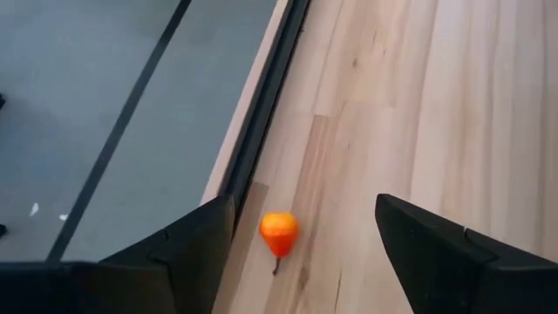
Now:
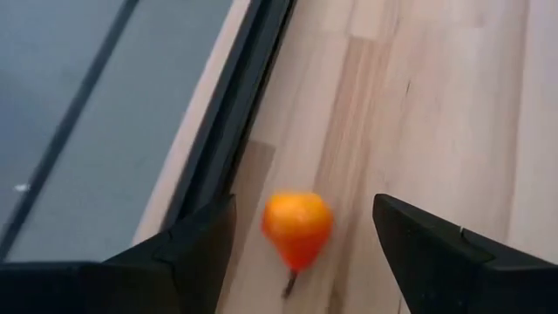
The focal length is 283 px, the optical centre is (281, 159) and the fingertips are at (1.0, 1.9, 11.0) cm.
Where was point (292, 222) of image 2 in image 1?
[277, 229]
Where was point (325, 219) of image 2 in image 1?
[296, 228]
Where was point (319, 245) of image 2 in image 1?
[292, 243]
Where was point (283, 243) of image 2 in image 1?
[272, 242]
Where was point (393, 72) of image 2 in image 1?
[339, 137]
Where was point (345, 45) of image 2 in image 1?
[311, 120]
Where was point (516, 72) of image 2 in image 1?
[413, 138]
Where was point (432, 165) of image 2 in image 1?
[361, 196]
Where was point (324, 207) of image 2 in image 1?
[295, 221]
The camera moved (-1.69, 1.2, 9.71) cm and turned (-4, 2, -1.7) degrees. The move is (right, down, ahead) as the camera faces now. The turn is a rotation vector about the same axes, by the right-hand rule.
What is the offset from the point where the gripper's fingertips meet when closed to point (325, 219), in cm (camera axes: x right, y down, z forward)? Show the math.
Match in image 1: (296, 228)
Lens distortion: small
With the camera's turn undone = (296, 228) rotated by (4, -2, 1.7) degrees = (284, 208)
Shift in x = 284 - 325 = -41 px
Pixels from centre = 284 - 281 = 3 px
Depth = (focal length * move right - pixels from centre * move ahead) / shift = (283 * (-1.69) - 3 * 9.71) / (-41) = (-478.27 - 29.13) / (-41) = -507.4 / (-41) = 12.4 cm
Right of the camera = (x - centre x) * depth / focal length = (325 - 281) * 12.4 / 283 = 1.9 cm
Down from the camera = (y - centre y) * depth / focal length = (219 - 159) * 12.4 / 283 = 2.6 cm
From the fingertips = (right, down, depth) - fingertips = (1.9, 2.6, 12.4) - (1.0, 1.9, 11.0) = (0.9, 0.7, 1.4) cm
If I closed now, would that point be between the fingertips? maybe
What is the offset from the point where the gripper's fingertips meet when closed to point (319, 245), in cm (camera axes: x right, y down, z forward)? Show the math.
Match in image 1: (292, 243)
Lens distortion: small
With the camera's turn undone = (292, 243) rotated by (4, -2, 1.7) degrees = (280, 222)
Shift in x = 280 - 319 = -39 px
Pixels from centre = 280 - 281 = -1 px
Depth = (focal length * move right - pixels from centre * move ahead) / shift = (283 * (-1.69) - (-1) * 9.71) / (-39) = (-478.27 - (-9.71)) / (-39) = -468.56 / (-39) = 12.0 cm
Right of the camera = (x - centre x) * depth / focal length = (319 - 281) * 12.0 / 283 = 1.6 cm
Down from the camera = (y - centre y) * depth / focal length = (245 - 159) * 12.0 / 283 = 3.6 cm
From the fingertips = (right, down, depth) - fingertips = (1.6, 3.6, 12.0) - (1.0, 1.9, 11.0) = (0.6, 1.7, 1.0) cm
If I closed now, would that point be between the fingertips? no
